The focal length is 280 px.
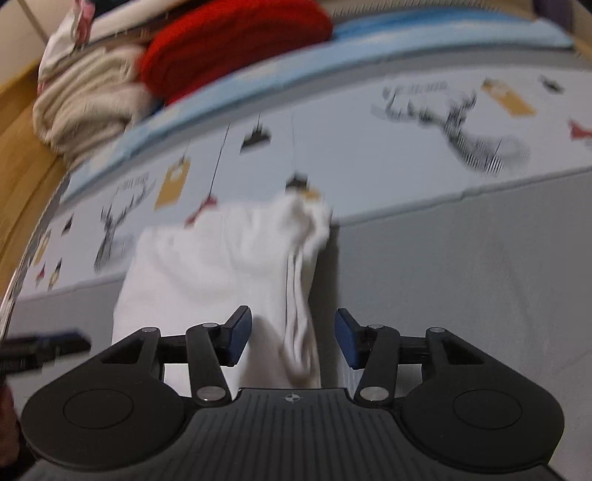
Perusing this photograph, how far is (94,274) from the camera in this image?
408 mm

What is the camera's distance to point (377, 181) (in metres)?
0.30

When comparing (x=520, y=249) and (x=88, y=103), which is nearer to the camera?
(x=520, y=249)

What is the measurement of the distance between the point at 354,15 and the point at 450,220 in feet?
3.24

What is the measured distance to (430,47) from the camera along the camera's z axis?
0.44 m

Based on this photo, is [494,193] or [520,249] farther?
[494,193]

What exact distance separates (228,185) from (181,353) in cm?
33.9

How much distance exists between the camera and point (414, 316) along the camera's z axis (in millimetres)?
206

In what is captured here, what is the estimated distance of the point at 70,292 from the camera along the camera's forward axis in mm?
414

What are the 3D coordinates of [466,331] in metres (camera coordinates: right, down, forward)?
(0.136, 0.065, 0.182)

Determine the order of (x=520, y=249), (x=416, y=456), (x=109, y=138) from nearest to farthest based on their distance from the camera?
(x=416, y=456), (x=520, y=249), (x=109, y=138)

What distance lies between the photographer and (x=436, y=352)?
0.07m

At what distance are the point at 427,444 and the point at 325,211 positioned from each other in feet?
0.85

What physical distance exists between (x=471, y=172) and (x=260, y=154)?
299 millimetres

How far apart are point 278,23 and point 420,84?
427mm

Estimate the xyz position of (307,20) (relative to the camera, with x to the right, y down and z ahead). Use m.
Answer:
(0.036, -0.600, 0.544)

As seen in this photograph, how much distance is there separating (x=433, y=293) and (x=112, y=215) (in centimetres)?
58.9

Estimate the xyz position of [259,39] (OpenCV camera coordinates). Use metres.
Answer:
(-0.093, -0.565, 0.585)

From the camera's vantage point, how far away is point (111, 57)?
0.58 m

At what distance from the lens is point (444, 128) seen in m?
0.31

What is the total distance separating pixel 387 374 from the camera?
0.07 meters

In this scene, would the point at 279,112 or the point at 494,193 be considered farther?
the point at 279,112

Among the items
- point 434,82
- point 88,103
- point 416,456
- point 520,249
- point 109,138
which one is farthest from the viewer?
point 109,138
